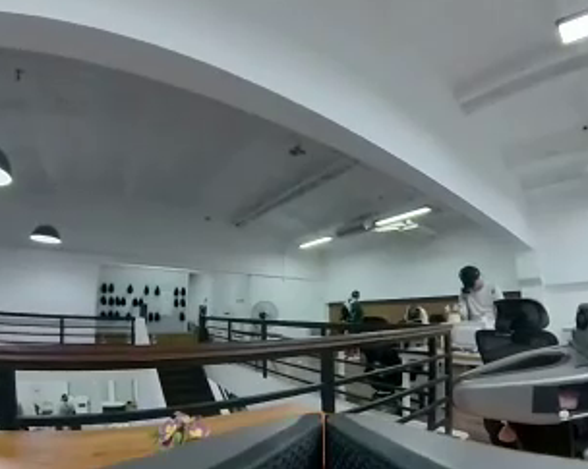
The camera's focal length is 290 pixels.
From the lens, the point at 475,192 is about 2.65 meters away.
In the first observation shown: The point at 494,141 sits 3.40 meters from the camera.
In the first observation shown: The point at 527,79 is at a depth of 2.32 meters.
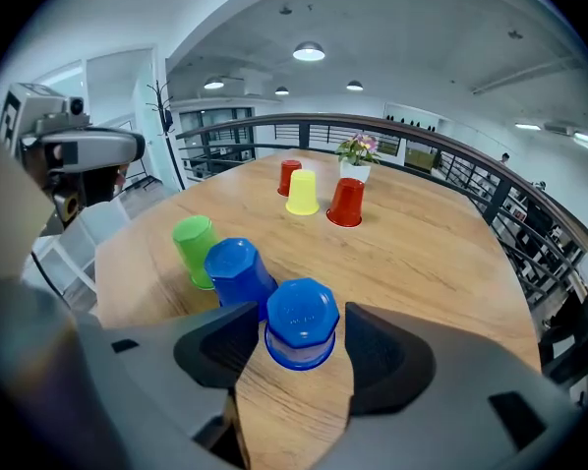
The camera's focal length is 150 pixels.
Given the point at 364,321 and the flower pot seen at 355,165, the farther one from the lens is the flower pot seen at 355,165.
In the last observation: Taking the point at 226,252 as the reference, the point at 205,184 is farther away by 0.31 meters.
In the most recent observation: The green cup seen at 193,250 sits 0.14 meters from the camera.
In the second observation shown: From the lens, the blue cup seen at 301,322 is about 0.08 meters away.
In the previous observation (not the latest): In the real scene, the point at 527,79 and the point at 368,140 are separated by 2.24 meters, point to point.
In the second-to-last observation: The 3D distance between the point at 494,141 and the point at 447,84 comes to 1.26 meters.
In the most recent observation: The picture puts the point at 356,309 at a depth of 0.07 meters.
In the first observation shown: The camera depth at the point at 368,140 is 1.71 meters.
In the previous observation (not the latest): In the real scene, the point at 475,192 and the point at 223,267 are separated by 4.46 meters, point to point.
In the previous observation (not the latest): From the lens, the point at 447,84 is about 2.78 meters away.
